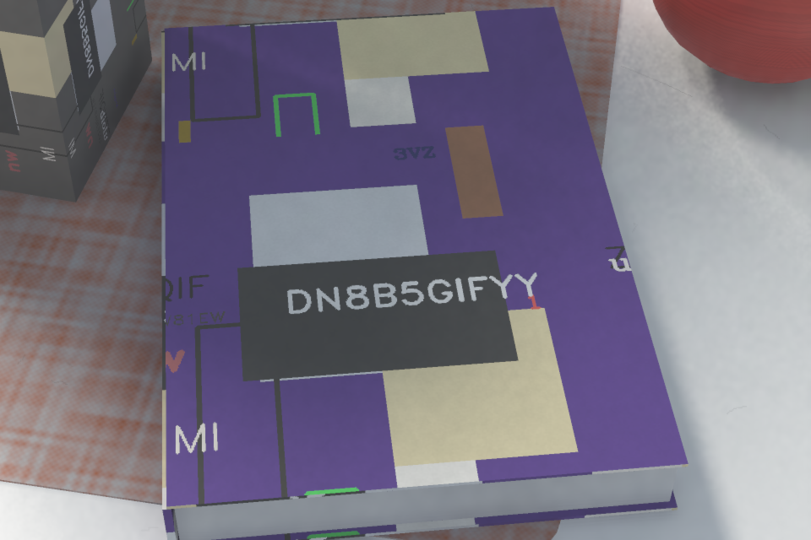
<question>Distance of the book seen at (395,285) from the lens?</question>
<answer>396 millimeters.</answer>
<question>Based on this photo, what's the distance between the surface at (515,386) and the book seen at (395,285)?</question>
<answer>44 millimeters.</answer>
<question>I'd like the distance from the camera to the surface at (778,176).</question>
<answer>456 millimeters.</answer>
<question>I need to know which is nearer the camera, the surface at (666,252) or the surface at (515,386).</question>
<answer>The surface at (515,386).</answer>
<question>Tell me the distance from the viewpoint to the surface at (542,491).</question>
<answer>363 millimeters.</answer>
